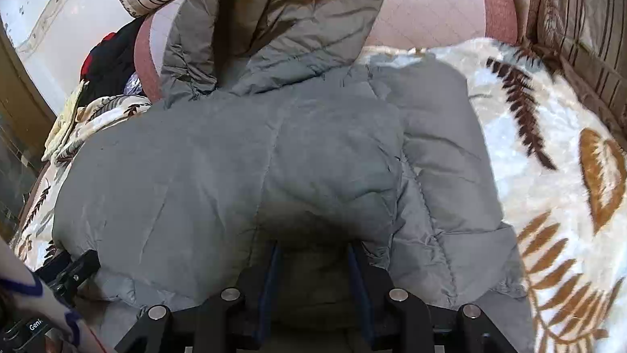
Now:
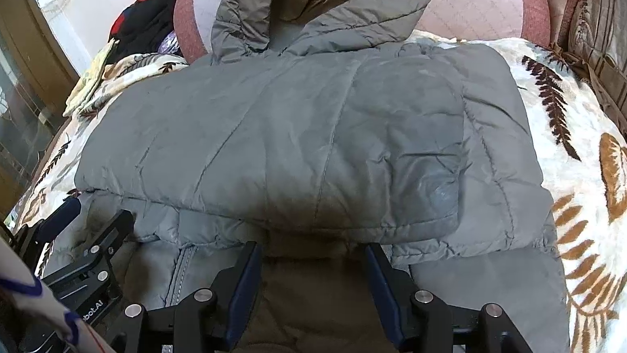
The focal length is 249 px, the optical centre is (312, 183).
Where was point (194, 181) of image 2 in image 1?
[135, 251]
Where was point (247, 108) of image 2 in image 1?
[178, 172]
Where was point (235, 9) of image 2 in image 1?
[180, 52]
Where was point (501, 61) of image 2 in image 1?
[452, 76]
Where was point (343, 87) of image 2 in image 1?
[260, 143]
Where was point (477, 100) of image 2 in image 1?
[419, 132]
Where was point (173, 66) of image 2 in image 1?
[137, 108]
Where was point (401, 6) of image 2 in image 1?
[345, 26]
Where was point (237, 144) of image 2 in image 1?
[167, 213]
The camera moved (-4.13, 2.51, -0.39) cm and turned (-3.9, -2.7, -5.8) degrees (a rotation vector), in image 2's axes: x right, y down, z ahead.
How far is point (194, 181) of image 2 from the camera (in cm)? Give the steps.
In image 1: (135, 251)
Lens distortion: too large to triangulate
Depth ≈ 14.1 cm
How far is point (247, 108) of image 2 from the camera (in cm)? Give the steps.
In image 1: (178, 172)
Lens distortion: too large to triangulate
Depth ≈ 16.9 cm
